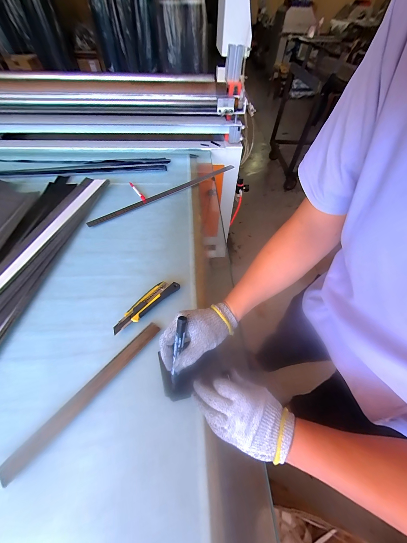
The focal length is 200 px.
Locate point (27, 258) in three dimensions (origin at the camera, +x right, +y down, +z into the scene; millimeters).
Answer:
(-454, -33, 522)

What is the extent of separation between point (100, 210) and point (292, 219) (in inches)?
23.09

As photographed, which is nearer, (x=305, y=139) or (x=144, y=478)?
(x=144, y=478)

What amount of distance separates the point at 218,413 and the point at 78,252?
52.3 centimetres

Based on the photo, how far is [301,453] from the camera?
272mm

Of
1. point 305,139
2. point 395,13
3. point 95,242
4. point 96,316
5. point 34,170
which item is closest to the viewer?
point 395,13

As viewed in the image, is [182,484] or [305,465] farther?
[182,484]

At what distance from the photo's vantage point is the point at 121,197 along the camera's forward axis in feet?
2.329

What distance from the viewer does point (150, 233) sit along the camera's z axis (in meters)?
0.614

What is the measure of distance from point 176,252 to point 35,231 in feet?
1.348

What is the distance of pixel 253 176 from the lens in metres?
2.425

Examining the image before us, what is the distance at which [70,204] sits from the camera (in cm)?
65.2

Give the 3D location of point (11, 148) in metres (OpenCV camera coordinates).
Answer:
(-0.950, -0.610, 1.000)

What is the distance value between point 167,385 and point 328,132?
1.464 feet

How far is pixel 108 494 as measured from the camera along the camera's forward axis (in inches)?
11.56

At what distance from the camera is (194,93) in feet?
2.826

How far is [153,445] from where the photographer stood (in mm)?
327

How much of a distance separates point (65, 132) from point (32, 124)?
0.142 m

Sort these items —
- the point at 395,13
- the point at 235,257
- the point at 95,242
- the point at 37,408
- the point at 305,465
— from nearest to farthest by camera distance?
the point at 395,13 → the point at 305,465 → the point at 37,408 → the point at 95,242 → the point at 235,257

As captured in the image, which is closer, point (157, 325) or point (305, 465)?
point (305, 465)

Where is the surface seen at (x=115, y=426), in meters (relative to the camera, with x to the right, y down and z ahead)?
(-0.147, 0.259, 0.337)

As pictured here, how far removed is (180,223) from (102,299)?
0.322 m

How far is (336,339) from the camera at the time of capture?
0.348 m
